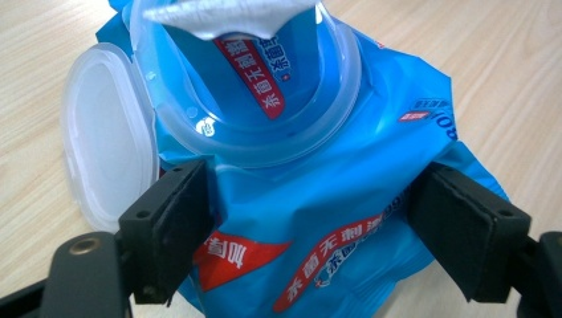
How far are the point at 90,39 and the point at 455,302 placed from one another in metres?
0.281

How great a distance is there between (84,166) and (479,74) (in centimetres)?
23.9

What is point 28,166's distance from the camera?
161mm

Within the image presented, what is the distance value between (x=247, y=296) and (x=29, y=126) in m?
0.185

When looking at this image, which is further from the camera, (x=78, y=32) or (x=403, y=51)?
(x=78, y=32)

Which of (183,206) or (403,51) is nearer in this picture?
(183,206)

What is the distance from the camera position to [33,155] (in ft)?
0.541

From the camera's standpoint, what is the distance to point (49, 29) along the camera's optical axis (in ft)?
0.727

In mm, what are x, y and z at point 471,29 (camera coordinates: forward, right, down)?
(203, 135, -92)

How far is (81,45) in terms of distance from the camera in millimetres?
211

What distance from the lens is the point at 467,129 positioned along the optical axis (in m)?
0.162

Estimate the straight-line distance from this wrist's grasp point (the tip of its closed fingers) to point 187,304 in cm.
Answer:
8.1

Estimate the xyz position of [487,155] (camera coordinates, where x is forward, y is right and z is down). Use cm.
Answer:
(15.3, 11.0, -0.2)

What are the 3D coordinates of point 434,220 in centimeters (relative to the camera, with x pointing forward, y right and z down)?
(8.3, 4.4, 1.8)

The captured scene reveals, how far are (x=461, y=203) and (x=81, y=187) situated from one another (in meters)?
0.167

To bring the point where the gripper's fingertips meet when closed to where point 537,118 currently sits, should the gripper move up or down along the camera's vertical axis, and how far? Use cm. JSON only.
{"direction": "up", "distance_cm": 3.1}

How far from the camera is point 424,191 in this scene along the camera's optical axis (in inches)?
3.41

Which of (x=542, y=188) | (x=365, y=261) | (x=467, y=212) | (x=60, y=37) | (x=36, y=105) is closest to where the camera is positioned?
(x=467, y=212)

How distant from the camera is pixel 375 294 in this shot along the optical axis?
9.6cm

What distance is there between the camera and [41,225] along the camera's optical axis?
0.470 feet

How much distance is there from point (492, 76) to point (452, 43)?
0.035 meters

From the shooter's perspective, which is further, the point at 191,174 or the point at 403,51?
the point at 403,51

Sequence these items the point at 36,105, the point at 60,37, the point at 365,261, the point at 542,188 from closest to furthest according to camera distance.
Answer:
the point at 365,261
the point at 542,188
the point at 36,105
the point at 60,37

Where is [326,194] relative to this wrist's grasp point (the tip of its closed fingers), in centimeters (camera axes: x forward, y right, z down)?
(-3.8, 0.2, 0.2)

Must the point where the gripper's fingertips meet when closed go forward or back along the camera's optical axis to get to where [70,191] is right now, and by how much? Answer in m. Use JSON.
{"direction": "forward", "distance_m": 0.039}

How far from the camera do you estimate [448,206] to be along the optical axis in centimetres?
7.7

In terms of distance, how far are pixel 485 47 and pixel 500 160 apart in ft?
0.299
